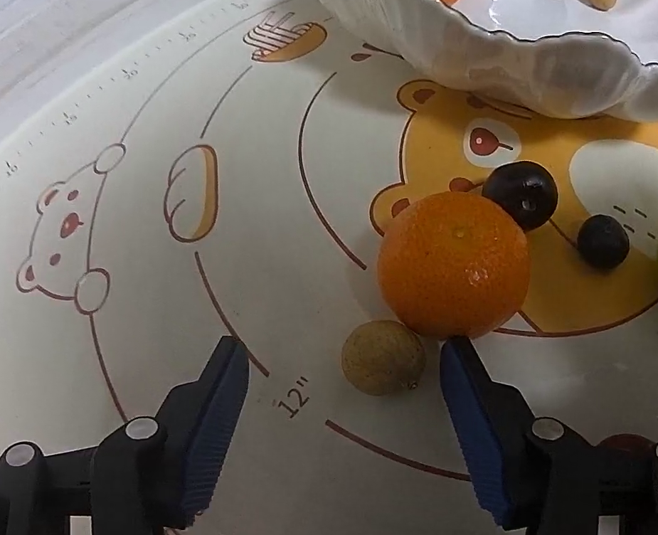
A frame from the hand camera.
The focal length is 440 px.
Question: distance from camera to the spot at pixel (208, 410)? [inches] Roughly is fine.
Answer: 3 inches.

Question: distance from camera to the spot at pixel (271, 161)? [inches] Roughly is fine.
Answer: 7 inches.

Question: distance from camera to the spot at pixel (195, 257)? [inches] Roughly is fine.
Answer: 6 inches.

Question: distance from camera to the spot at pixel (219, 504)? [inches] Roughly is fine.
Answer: 5 inches.

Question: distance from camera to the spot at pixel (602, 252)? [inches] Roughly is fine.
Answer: 5 inches.

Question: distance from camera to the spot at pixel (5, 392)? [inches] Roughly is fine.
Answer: 5 inches.

